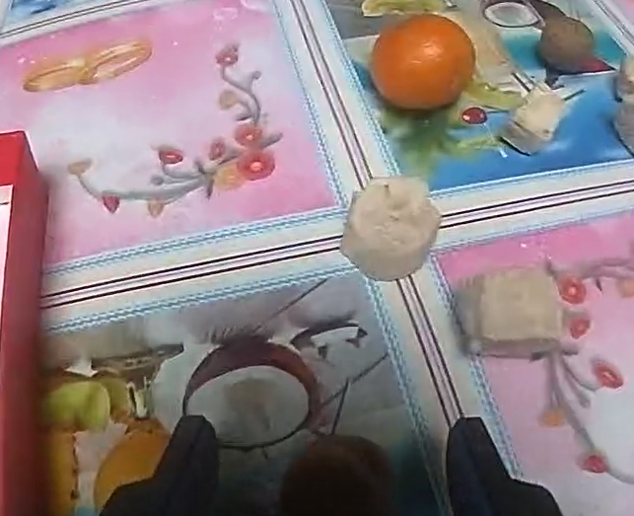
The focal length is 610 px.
- Along the viewing direction, how far away is the surface at x=486, y=394?
- 14.8 cm.
- Can you see whether the surface at x=59, y=293 or the surface at x=58, y=104 is farther from the camera?
- The surface at x=58, y=104.
- How far does the surface at x=91, y=1 lie from the point of view of this shot?
- 25.3 cm.
- Tell me how far into the scene the surface at x=243, y=503 sits, measured from the camera.
- 13.3 cm.
- Give me the range from the camera to the surface at x=203, y=257.
- 17.3 cm.
- What is the distance between the camera and the surface at x=29, y=507?
- 11.8 cm.
- Any idea how far the surface at x=91, y=1 is from the surface at x=486, y=394?
- 23.9 cm.
